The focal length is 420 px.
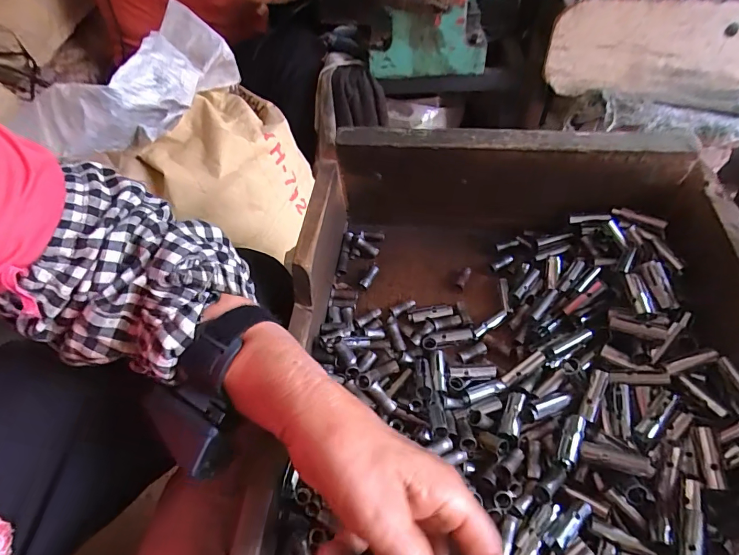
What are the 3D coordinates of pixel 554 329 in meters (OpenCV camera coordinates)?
(0.149, 0.042, 0.339)

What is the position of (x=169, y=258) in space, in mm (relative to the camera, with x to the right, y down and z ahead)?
(-131, -12, 276)

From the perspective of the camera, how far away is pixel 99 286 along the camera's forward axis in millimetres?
275

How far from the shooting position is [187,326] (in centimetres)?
25.1

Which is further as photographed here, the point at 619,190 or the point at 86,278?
the point at 619,190

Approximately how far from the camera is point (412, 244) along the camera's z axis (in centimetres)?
43.9

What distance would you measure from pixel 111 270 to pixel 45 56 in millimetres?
926

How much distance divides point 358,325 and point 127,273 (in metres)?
0.18

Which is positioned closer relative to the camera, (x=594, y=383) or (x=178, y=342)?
(x=178, y=342)

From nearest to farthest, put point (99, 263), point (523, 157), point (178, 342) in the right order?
point (178, 342) < point (99, 263) < point (523, 157)

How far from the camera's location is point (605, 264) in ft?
1.20

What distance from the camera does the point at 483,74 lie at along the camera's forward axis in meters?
0.77

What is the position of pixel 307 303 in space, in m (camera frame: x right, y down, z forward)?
(-0.050, 0.021, 0.336)

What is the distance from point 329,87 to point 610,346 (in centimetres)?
70.0

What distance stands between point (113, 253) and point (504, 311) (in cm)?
30.8

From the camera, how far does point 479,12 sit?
80.1 centimetres

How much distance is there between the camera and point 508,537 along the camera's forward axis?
0.853 feet

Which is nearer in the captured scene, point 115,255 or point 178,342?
point 178,342

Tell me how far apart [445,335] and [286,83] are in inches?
31.35

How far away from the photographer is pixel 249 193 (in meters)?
0.61

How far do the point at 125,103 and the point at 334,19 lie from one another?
26.63 inches

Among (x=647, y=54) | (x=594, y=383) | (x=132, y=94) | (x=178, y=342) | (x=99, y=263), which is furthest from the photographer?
(x=647, y=54)

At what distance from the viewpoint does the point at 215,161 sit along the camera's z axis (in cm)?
55.9
